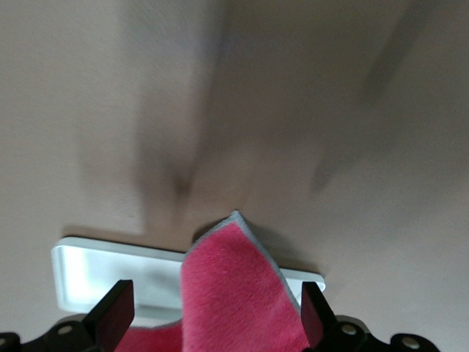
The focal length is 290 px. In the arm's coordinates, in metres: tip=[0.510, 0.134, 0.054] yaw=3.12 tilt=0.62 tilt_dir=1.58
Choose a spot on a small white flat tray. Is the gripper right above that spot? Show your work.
Small white flat tray: at (111, 268)
Spot straight below the gripper: (220, 206)
Error right in the picture ≈ -0.102 m
Error up in the picture ≈ -0.067 m
Picture right, in the arm's axes = (cos(yaw), sin(yaw)) = (cos(3.12), sin(3.12)) = (-1.000, 0.022)
Picture up, in the arm's axes = (-sin(yaw), cos(yaw)) = (-0.022, -1.000)
Move = error right × picture right + error up × picture up = -0.102 × (-1.000, 0.022) + (-0.067) × (-0.022, -1.000) = (0.103, 0.065) m
New position = tip + move = (0.510, 0.134) + (0.103, 0.065) = (0.613, 0.199) m
Length of the move = √(0.103² + 0.065²) = 0.122 m
Lined up (within 0.02 m)? 0.122 ≥ 0.02, so no
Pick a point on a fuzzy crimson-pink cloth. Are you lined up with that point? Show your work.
Fuzzy crimson-pink cloth: at (234, 301)
Spot straight below the gripper: (220, 206)
Error right in the picture ≈ 0.008 m
Error up in the picture ≈ -0.037 m
Picture right, in the arm's axes = (cos(yaw), sin(yaw)) = (cos(3.12), sin(3.12)) = (-1.000, 0.022)
Picture up, in the arm's axes = (-sin(yaw), cos(yaw)) = (-0.022, -1.000)
Move = error right × picture right + error up × picture up = 0.008 × (-1.000, 0.022) + (-0.037) × (-0.022, -1.000) = (-0.007, 0.037) m
New position = tip + move = (0.510, 0.134) + (-0.007, 0.037) = (0.503, 0.171) m
Length of the move = √((-0.007)² + 0.037²) = 0.038 m
Lined up (within 0.02 m)? 0.038 ≥ 0.02, so no
